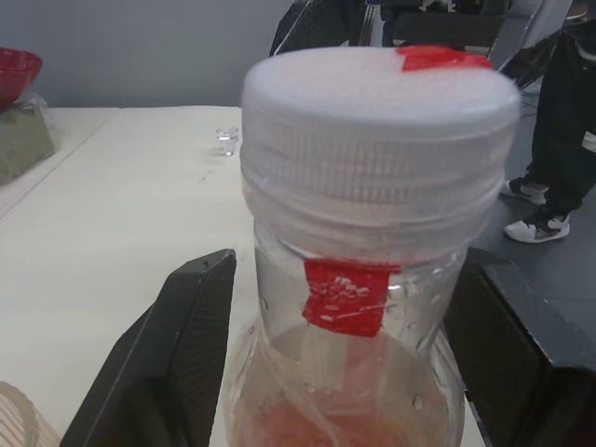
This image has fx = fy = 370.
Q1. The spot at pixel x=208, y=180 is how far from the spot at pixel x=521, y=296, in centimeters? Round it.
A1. 39 centimetres.

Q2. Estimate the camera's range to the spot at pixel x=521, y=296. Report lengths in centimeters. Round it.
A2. 6 centimetres.

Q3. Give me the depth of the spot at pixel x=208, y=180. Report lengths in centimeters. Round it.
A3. 42 centimetres.

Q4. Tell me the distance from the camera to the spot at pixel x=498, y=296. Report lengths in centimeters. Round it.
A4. 7 centimetres.

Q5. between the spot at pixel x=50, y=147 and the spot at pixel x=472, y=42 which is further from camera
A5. The spot at pixel x=50, y=147.

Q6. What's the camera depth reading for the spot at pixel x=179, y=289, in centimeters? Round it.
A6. 7 centimetres.

